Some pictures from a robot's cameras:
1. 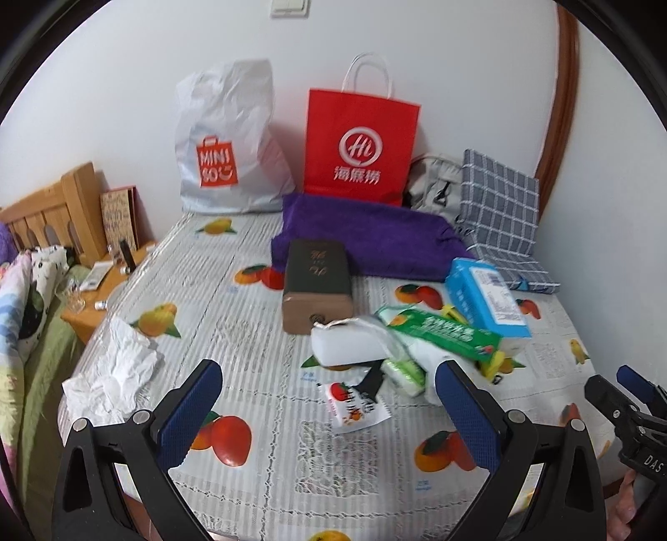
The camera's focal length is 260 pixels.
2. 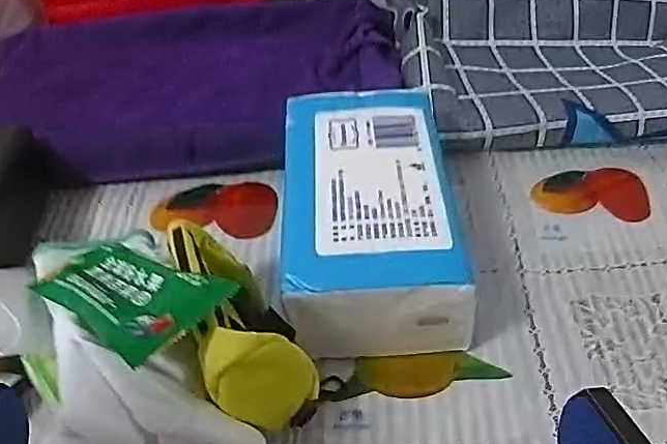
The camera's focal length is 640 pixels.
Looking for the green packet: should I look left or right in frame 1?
right

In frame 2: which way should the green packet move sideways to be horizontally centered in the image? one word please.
right

